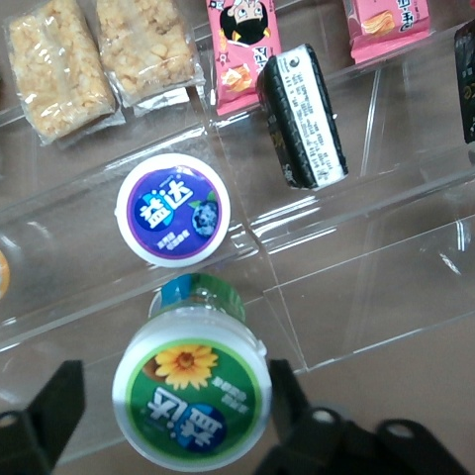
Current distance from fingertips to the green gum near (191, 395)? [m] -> Approximately 0.029 m.
